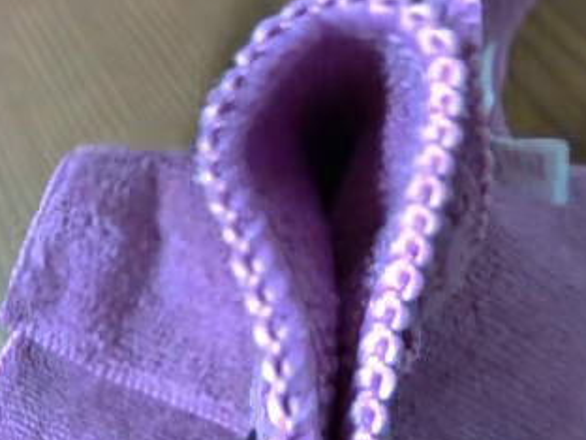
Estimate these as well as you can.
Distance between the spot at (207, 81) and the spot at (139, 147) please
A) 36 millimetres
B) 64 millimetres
A
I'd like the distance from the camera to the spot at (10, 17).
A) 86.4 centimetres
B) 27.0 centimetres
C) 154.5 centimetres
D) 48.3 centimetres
B
